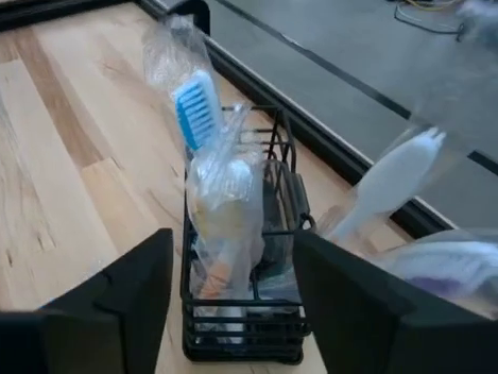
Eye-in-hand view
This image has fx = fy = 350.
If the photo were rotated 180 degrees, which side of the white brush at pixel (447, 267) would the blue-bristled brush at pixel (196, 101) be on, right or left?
Right
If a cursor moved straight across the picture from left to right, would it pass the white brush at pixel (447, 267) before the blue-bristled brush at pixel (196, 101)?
No
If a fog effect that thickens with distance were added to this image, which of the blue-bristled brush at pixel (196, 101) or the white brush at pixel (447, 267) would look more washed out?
The blue-bristled brush
